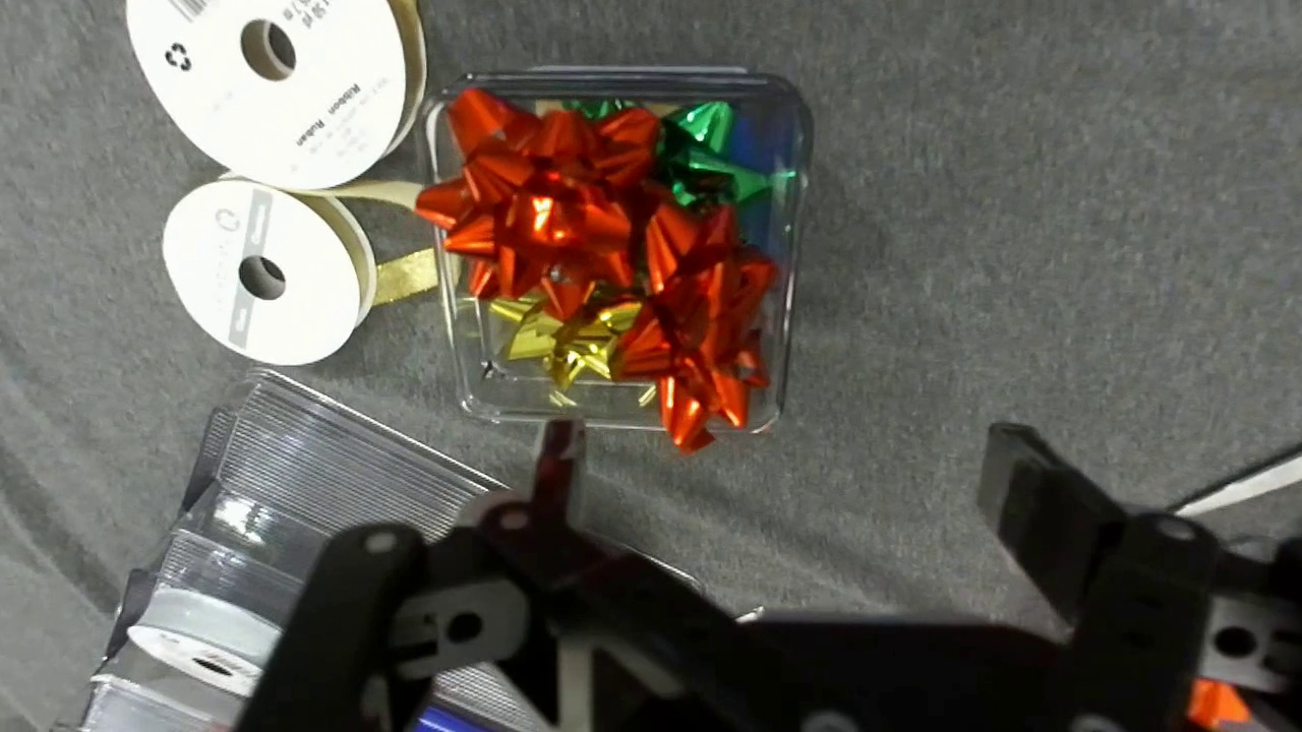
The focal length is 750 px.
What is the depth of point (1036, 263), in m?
0.296
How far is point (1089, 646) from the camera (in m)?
0.082
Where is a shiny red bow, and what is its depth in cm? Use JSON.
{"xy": [535, 211], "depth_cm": 18.6}
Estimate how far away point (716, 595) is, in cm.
40.5
